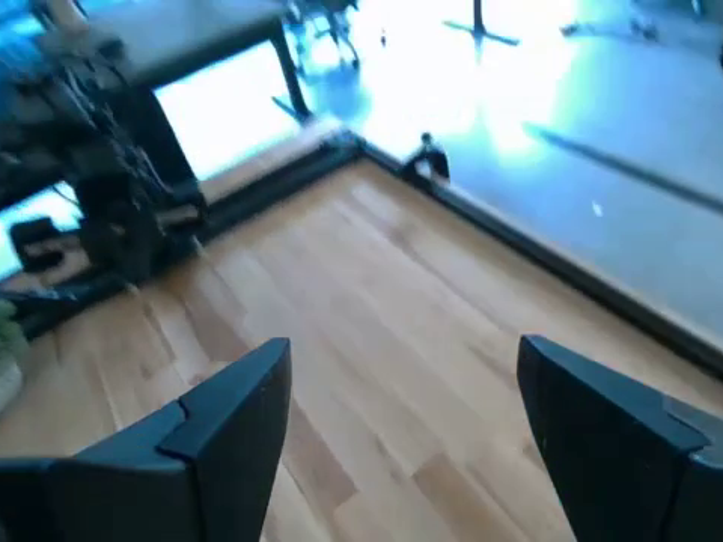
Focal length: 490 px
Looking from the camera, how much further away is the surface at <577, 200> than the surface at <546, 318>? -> 1489 millimeters.
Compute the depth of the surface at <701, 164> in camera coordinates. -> 2057 millimeters.
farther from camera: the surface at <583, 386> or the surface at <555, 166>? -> The surface at <555, 166>.
